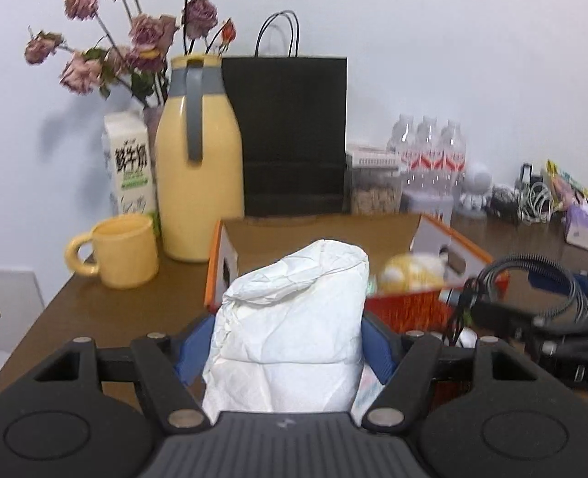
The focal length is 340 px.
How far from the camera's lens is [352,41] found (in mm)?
645

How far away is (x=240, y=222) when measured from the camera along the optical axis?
49.4 cm

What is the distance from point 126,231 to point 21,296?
2.127 ft

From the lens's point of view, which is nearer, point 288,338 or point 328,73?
point 288,338

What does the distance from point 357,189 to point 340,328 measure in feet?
1.777

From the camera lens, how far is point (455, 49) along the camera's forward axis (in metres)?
0.664

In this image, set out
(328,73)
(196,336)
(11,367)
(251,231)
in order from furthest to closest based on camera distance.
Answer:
(328,73) → (251,231) → (11,367) → (196,336)

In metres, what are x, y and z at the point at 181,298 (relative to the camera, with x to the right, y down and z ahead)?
(-0.143, 0.077, 0.417)

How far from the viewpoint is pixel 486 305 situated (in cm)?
17.9

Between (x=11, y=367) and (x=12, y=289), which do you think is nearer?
(x=11, y=367)

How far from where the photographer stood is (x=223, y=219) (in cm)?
48.7

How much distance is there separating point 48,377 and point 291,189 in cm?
59.0

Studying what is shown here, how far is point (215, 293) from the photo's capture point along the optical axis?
316mm

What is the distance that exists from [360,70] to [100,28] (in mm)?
592

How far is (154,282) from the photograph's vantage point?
45.4 cm

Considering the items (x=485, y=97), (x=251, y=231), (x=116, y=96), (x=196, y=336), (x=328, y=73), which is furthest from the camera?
(x=485, y=97)

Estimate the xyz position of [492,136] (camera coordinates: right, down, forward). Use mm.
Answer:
(521, -264, 756)

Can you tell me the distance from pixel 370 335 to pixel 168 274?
41.1cm

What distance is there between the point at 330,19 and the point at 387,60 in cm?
15.6

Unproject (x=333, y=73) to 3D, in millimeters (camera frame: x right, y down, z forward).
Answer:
(71, -296, 561)

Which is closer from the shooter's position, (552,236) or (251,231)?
(251,231)

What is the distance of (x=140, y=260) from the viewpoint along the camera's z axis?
0.437m

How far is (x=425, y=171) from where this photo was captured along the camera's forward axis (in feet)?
2.360
